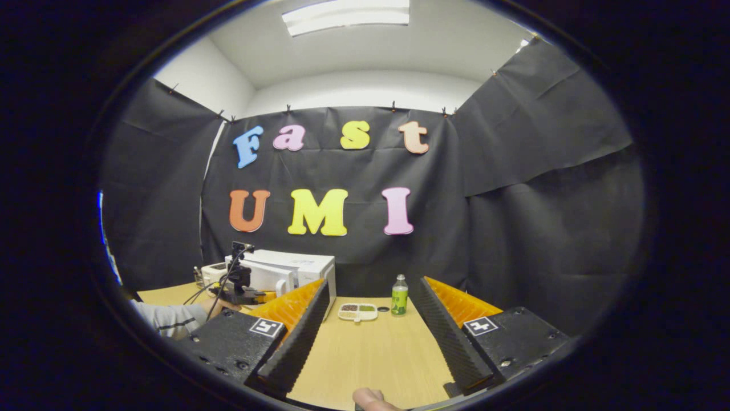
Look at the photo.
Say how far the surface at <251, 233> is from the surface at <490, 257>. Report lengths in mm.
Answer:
1398 millimetres.
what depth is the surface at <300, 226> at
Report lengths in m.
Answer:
1.003 metres.
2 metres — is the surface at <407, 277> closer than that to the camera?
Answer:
Yes.
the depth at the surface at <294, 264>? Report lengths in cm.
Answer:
65.2 centimetres.
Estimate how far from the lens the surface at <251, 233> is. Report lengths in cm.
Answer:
97.3 centimetres.
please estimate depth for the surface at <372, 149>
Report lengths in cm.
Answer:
109.7 centimetres.
